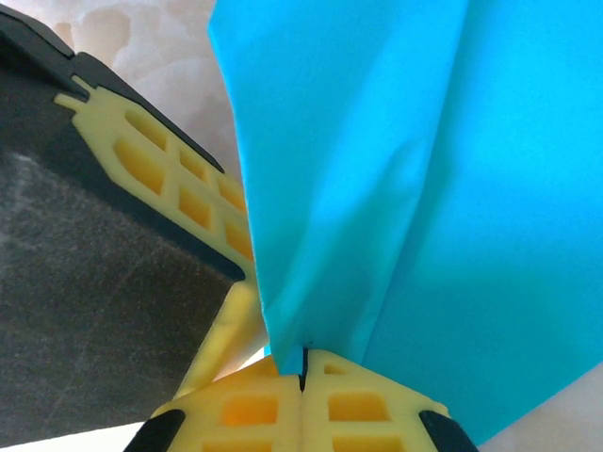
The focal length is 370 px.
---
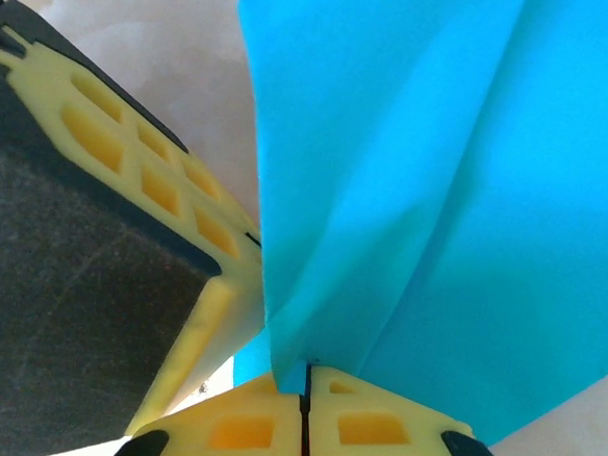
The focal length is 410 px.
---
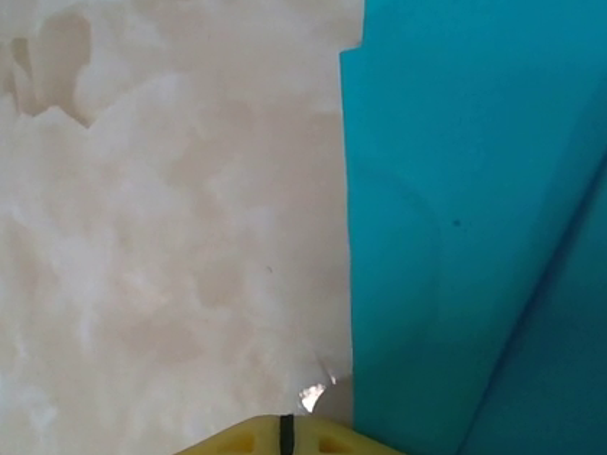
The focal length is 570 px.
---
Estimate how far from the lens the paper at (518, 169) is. 2.9 inches
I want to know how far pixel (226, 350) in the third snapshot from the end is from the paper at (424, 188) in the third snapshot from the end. 2.1 inches
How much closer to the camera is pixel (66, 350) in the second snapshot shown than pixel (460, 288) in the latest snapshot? 1.1 inches
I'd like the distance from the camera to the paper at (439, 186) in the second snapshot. 3.2 inches
